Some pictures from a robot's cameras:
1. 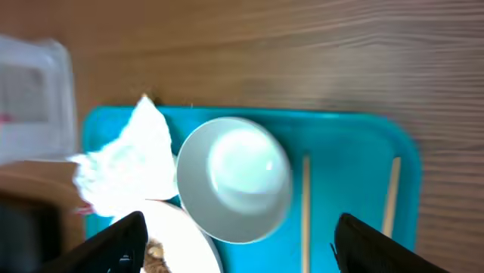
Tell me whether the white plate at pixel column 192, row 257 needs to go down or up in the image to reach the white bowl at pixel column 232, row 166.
up
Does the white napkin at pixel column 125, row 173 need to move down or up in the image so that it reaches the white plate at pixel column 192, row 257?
down
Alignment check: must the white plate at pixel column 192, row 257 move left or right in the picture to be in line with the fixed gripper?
right
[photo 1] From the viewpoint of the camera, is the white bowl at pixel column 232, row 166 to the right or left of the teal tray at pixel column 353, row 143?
left
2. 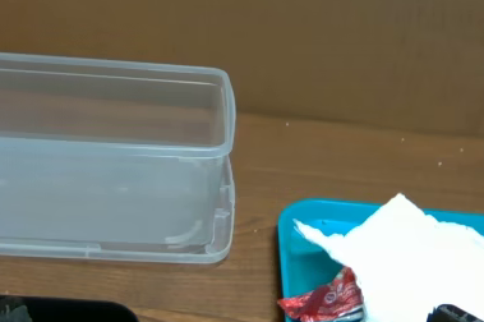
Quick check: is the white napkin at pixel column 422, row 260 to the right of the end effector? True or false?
true
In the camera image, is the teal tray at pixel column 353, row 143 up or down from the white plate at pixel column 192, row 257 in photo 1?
up
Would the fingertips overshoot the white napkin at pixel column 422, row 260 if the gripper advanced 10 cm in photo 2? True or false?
false
